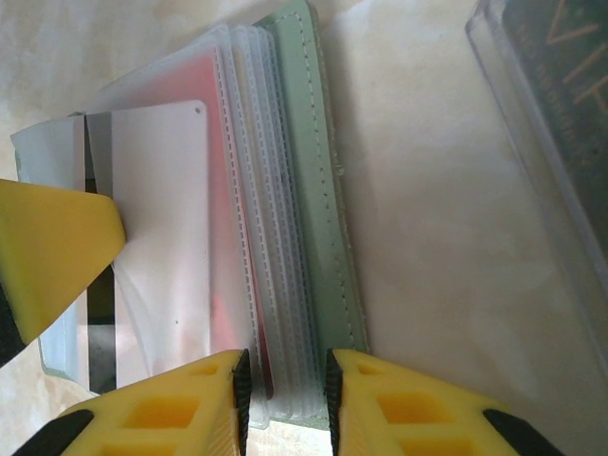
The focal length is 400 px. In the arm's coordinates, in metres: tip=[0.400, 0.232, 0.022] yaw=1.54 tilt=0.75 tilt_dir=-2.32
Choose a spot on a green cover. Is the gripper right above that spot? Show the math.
Green cover: pixel (339, 315)
Going straight down, the gripper lands at: (289, 368)
Error right in the image ≈ 0.010 m
Error up in the image ≈ 0.012 m
Image right, in the arm's axes = (cos(yaw), sin(yaw)) = (cos(1.54), sin(1.54)) = (0.031, 1.000)
Image up, in the arm's axes = (-sin(yaw), cos(yaw)) = (-1.000, 0.031)
Move = error right * image right + error up * image up = 0.010 * (0.031, 1.000) + 0.012 * (-1.000, 0.031) = (-0.012, 0.010) m
Goal = tip + move = (0.400, 0.232) + (-0.012, 0.010) = (0.388, 0.242) m
Distance to move = sqrt((-0.012)^2 + 0.010^2) = 0.016 m
Lined up (within 0.02 m)? 0.016 < 0.02, so yes
